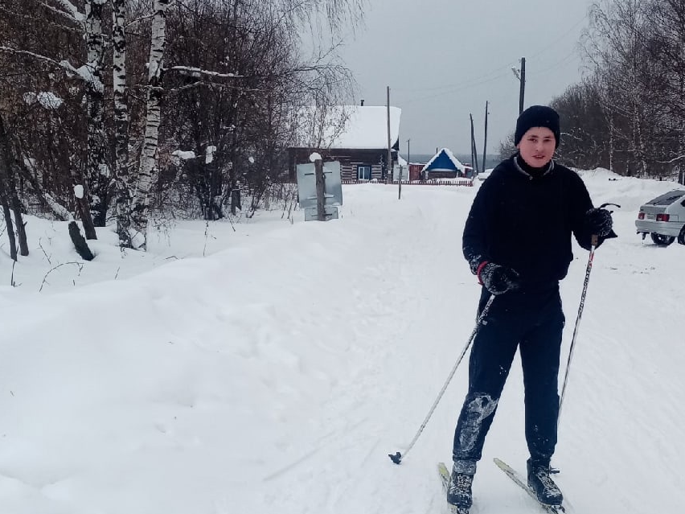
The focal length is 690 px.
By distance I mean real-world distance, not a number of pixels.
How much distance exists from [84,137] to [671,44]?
23.2 metres

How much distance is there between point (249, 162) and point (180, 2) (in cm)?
720

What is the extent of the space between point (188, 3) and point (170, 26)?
3.19m

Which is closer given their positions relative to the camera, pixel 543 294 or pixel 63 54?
pixel 543 294

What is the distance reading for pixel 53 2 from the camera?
1038 centimetres

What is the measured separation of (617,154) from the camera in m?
46.2

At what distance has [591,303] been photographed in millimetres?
9078

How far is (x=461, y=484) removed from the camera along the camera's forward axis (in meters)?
3.54

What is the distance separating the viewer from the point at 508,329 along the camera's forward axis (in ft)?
11.8

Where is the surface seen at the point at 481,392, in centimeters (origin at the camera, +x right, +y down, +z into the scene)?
(73, 72, 362)

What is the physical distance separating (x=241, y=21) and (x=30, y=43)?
17.0 ft

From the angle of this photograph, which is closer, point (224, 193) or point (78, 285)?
point (78, 285)

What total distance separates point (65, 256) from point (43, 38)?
4154mm

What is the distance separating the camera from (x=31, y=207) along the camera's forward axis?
12789mm

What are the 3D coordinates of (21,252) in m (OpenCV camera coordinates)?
(-3.98, -0.05, 8.32)

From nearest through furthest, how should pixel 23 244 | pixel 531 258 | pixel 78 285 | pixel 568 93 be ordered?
pixel 531 258
pixel 78 285
pixel 23 244
pixel 568 93

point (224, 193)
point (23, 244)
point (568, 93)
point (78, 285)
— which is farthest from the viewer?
point (568, 93)

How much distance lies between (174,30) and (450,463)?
1232 cm

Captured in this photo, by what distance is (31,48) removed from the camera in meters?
10.5

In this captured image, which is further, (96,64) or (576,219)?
(96,64)

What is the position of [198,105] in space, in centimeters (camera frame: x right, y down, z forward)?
(-319, -330, 1533)

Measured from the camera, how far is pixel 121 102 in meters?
9.36

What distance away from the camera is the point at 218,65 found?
14.7m
